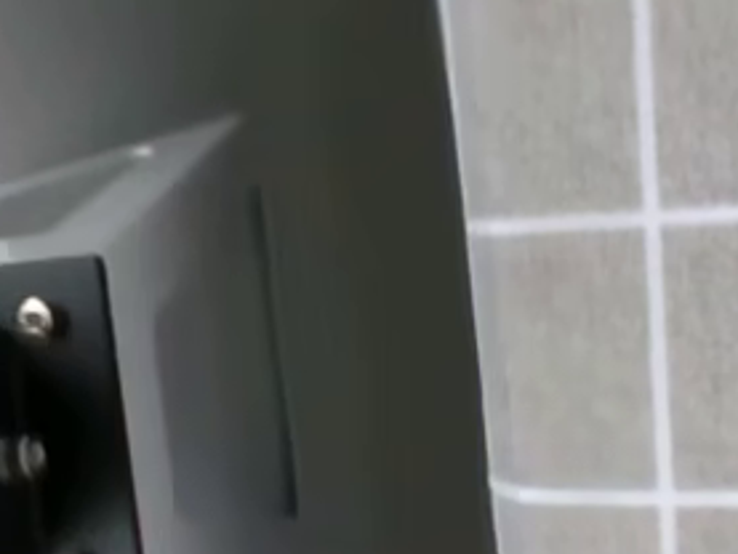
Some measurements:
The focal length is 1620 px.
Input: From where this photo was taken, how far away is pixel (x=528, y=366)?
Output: 30.0 cm.
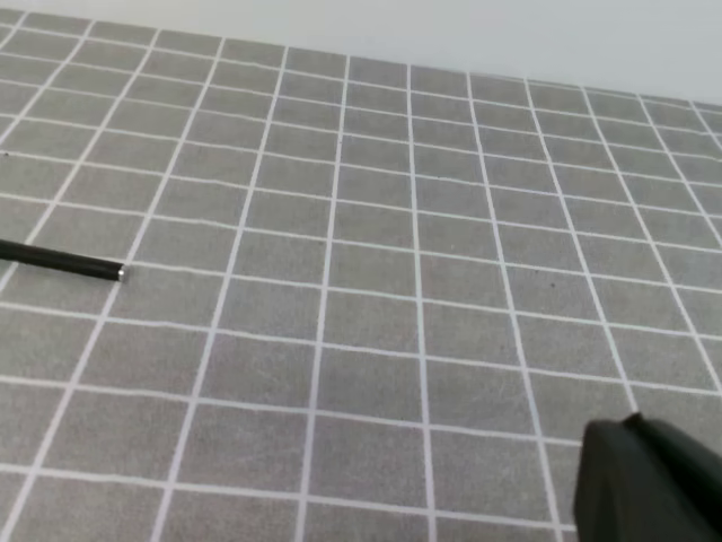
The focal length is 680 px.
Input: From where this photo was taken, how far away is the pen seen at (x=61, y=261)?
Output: 33.9 cm.
